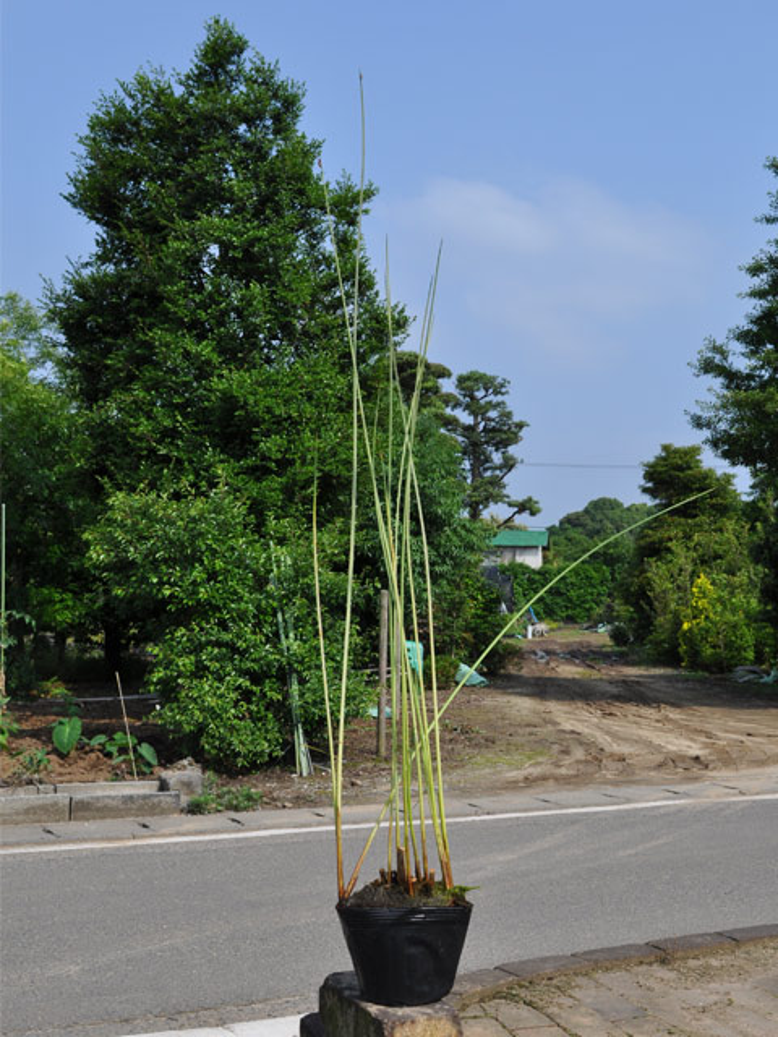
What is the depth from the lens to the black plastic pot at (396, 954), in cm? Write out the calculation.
Edge pixels: (336, 909), (472, 908)
True size parallel to the image plane ~ 39.3 cm
Size in the image = sqrt((472 - 336)**2 + (909 - 908)**2) = 136 px
Focal length ~ 1040 px
Distance from the camera = focal length * true size / size in the image = 1040 * 39.3 / 136 = 300.5 cm
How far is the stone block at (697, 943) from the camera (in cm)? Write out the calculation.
Edge pixels: (655, 949), (731, 937)
True size parallel to the image plane ~ 33.4 cm
Size in the image = sqrt((731 - 655)**2 + (949 - 937)**2) = 77 px
Distance from the camera = focal length * true size / size in the image = 1040 * 33.4 / 77 = 451.1 cm
